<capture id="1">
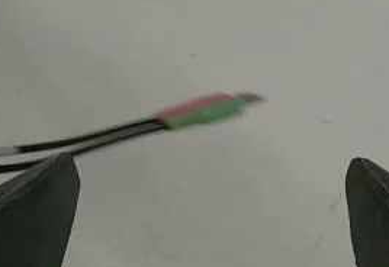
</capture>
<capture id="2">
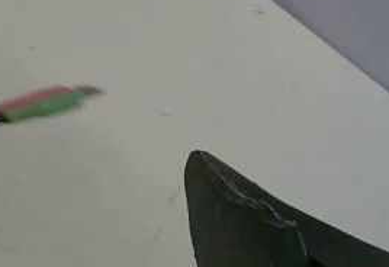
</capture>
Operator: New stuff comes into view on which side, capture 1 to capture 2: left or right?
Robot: Right.
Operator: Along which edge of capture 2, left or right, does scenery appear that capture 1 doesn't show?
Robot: Right.
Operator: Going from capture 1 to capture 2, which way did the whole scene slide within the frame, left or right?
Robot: Left.
